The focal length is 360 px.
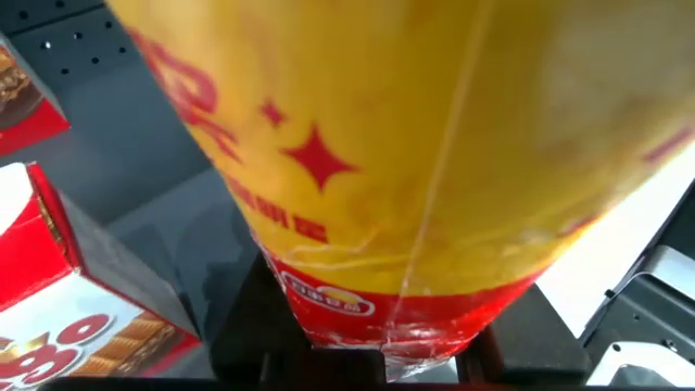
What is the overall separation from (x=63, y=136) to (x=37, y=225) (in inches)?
8.56

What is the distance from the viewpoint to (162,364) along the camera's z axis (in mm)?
183

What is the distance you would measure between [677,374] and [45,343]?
57.7 centimetres

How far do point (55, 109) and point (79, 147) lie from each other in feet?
0.103

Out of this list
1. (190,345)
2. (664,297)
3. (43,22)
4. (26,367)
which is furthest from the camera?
(664,297)

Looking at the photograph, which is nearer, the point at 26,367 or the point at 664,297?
the point at 26,367

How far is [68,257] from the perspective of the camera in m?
0.096

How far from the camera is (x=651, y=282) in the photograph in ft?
1.468

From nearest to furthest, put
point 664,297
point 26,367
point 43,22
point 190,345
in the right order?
point 26,367 → point 190,345 → point 43,22 → point 664,297

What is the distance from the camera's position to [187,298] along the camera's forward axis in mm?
215

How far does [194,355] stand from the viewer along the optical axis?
20.0 cm

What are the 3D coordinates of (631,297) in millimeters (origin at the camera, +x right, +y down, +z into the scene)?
(375, 128, 460)

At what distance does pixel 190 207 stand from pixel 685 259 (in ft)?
1.915

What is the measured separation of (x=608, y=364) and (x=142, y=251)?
51.7 centimetres

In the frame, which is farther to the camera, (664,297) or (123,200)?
(664,297)

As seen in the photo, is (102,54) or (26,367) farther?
(102,54)

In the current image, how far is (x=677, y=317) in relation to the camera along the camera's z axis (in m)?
0.428

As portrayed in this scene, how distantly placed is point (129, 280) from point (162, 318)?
0.026 meters

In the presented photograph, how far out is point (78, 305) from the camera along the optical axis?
107 millimetres

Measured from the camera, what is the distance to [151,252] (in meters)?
0.226

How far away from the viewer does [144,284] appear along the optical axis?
0.156m

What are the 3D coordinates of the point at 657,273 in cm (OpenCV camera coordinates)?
(39.6, 9.3, 44.4)

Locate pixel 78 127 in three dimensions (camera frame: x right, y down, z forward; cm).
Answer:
(-20.6, -5.6, 26.9)
